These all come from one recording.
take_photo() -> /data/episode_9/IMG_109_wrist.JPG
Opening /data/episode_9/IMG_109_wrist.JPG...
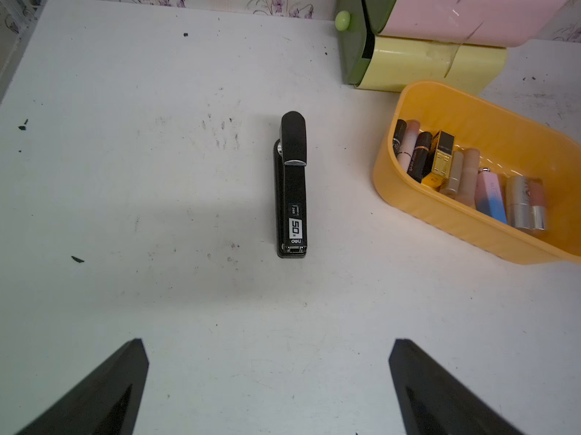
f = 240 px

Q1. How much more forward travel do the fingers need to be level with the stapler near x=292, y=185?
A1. 0.178m

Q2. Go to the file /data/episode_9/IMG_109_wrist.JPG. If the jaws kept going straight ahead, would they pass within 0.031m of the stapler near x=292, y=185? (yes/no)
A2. yes

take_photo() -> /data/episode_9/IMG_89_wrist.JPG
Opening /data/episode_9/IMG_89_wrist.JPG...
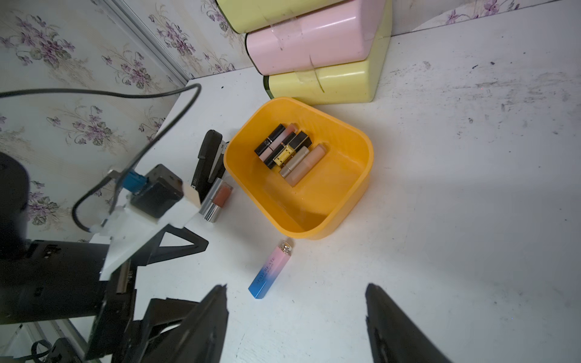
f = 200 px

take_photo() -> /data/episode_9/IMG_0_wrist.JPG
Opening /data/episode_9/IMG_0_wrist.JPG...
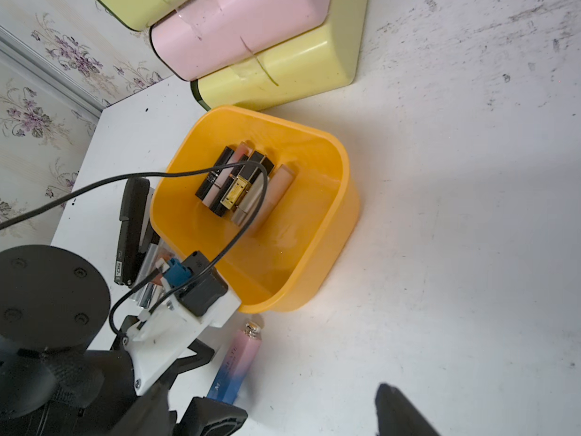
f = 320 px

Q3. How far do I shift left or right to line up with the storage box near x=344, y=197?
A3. 0.060m to the right

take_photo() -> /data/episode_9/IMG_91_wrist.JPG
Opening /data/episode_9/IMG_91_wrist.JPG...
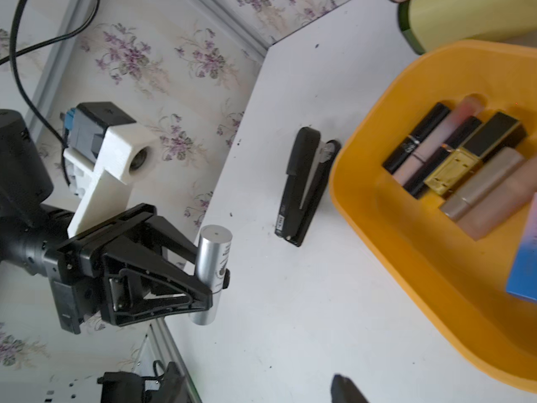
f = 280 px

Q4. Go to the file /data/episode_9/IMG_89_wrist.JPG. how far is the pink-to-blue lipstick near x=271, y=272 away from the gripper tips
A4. 0.208m

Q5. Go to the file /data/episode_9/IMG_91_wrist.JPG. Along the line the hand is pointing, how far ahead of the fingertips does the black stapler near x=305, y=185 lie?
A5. 0.315m

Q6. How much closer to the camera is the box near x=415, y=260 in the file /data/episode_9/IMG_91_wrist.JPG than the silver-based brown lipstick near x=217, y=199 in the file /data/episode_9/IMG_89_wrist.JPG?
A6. 0.142m

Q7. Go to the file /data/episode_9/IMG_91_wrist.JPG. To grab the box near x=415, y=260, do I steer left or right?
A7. right

